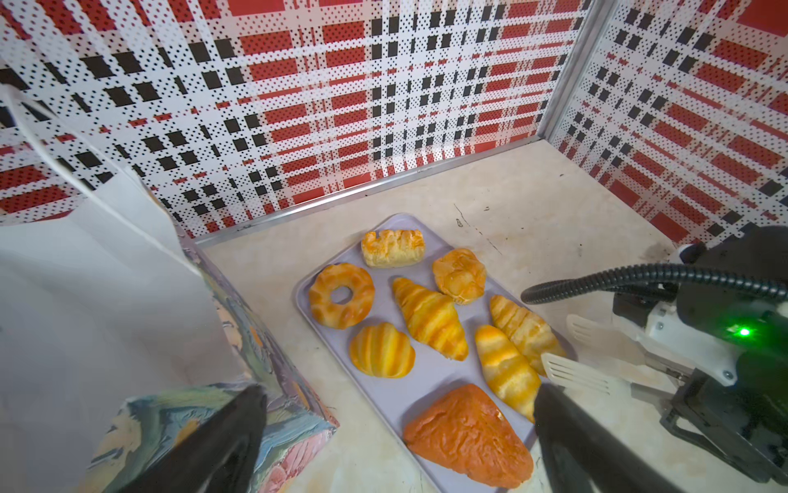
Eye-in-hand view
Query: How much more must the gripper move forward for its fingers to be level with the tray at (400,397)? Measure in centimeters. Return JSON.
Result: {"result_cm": 18.7}
